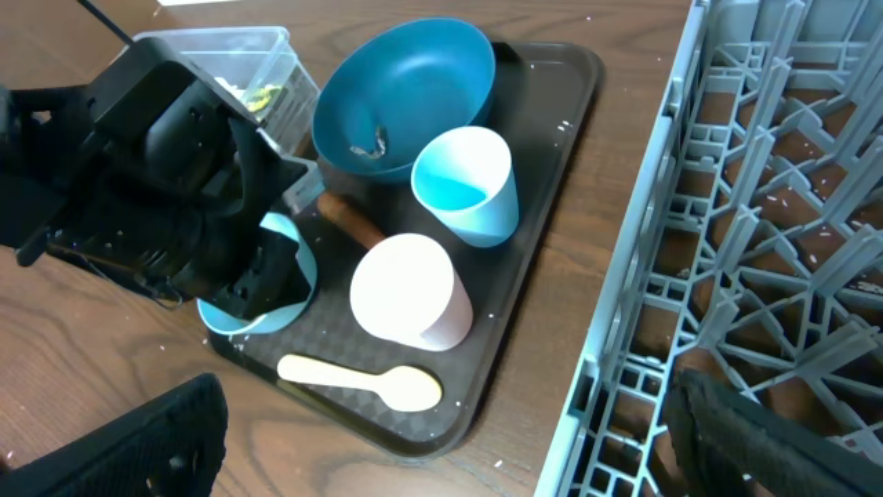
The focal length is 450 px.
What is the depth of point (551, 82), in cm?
44.2
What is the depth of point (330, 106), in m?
0.491
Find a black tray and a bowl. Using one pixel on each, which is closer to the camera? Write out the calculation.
Black tray: pixel (547, 71), depth ~ 45.0 cm
Bowl: pixel (406, 91), depth ~ 50.6 cm
Compare the depths: 45.0 < 50.6
Answer: black tray
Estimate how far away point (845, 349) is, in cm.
21.9
